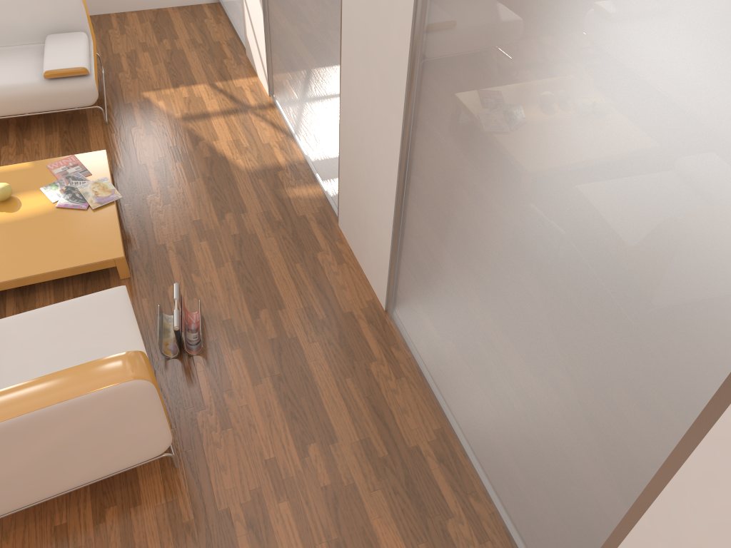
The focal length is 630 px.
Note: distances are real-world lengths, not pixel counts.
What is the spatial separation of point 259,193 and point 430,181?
172 centimetres

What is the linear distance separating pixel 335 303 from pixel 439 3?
1.63 metres

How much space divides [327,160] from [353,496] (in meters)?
1.92

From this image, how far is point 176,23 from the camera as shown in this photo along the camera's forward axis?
5487 mm

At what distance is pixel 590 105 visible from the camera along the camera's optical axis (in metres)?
1.45

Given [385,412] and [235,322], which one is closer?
[385,412]

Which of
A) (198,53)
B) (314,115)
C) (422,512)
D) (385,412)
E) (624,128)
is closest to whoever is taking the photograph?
(624,128)

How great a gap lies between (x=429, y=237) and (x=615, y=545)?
1.25 metres

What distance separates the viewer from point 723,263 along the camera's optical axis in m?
1.20

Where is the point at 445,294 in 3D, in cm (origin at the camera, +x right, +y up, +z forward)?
(31, -8, 248)

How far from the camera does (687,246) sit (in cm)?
127

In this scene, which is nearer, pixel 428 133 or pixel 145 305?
pixel 428 133

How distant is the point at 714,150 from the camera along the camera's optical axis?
116 centimetres

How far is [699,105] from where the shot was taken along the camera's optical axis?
117 cm

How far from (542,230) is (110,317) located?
1.80 m

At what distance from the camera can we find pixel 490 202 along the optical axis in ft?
6.49

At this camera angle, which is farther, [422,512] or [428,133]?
[422,512]

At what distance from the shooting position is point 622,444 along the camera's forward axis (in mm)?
1620

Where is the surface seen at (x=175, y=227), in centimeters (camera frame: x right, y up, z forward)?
(-107, 26, 358)

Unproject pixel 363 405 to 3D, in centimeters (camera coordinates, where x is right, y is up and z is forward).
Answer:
(-1, -58, 279)

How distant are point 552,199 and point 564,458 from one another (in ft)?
2.62

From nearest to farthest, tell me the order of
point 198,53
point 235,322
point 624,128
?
point 624,128, point 235,322, point 198,53

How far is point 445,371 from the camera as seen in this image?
2.65 metres
